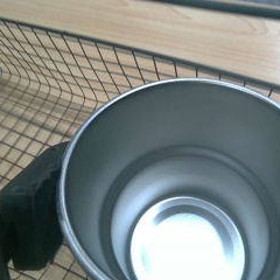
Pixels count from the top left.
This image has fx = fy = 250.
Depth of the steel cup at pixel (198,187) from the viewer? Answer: approximately 0.110 m
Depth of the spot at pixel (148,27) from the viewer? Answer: approximately 0.283 m
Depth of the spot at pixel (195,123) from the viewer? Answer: approximately 0.096 m
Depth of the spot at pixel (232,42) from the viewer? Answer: approximately 0.248 m
